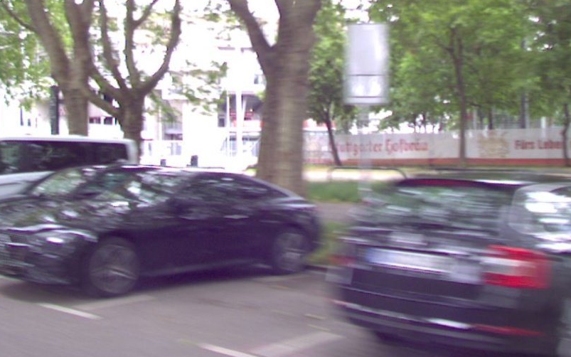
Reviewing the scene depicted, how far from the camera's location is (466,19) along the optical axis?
3748cm

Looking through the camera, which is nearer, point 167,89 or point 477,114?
point 167,89

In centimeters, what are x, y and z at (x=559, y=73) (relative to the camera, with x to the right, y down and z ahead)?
(1333, -500, 3502)

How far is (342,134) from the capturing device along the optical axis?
58.6m

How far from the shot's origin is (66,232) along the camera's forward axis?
291 inches

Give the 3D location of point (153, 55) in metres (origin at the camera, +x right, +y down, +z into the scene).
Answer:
(-5.48, -4.95, 28.90)

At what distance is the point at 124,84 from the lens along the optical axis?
26.6 m

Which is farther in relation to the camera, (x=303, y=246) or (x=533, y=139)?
(x=533, y=139)

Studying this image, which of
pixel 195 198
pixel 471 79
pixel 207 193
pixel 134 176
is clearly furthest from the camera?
pixel 471 79

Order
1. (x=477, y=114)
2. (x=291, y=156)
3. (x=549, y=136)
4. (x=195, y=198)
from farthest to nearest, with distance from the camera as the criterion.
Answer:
(x=477, y=114)
(x=549, y=136)
(x=291, y=156)
(x=195, y=198)

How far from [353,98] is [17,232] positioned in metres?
5.55

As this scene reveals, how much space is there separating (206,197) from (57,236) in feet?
10.2

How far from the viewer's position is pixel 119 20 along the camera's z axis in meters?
33.7

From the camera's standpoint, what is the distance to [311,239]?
32.5 ft

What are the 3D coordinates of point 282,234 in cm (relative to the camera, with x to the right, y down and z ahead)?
(-5, 73, 961)

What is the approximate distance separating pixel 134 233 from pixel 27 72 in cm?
3980

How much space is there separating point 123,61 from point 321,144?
2339 cm

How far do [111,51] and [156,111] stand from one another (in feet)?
11.3

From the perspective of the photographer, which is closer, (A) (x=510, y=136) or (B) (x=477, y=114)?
(A) (x=510, y=136)

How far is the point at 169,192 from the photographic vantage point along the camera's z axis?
10.2 metres

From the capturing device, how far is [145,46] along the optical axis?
29138 millimetres

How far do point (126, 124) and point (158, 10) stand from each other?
33.4 feet

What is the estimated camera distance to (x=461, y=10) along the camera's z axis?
120 feet
